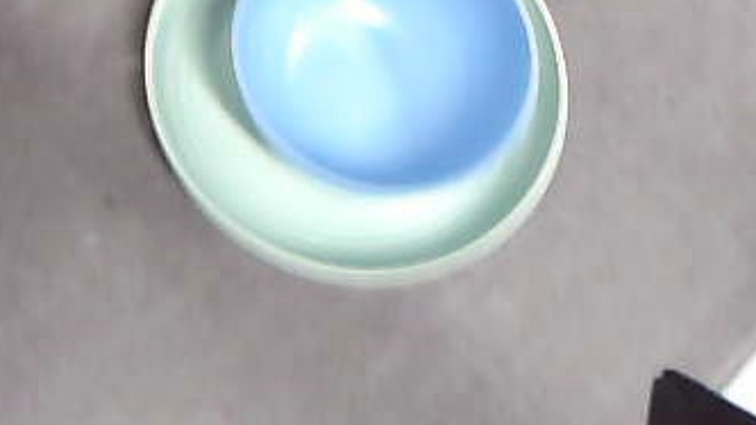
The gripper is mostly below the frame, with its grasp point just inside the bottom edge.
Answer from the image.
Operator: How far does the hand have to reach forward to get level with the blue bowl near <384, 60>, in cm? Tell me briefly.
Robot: 38.4 centimetres.
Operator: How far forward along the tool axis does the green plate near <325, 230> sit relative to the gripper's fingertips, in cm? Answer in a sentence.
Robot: It's 32.5 centimetres.
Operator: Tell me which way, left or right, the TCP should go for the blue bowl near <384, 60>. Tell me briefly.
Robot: Right, judging by the image.
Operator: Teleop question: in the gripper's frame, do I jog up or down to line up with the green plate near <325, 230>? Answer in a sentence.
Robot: Shift down.
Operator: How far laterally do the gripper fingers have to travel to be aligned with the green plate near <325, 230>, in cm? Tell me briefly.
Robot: Something like 2.3 centimetres to the right.
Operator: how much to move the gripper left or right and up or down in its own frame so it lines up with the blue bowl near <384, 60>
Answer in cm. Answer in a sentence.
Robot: It's 5.3 centimetres to the right and 6.1 centimetres down in the gripper's frame.
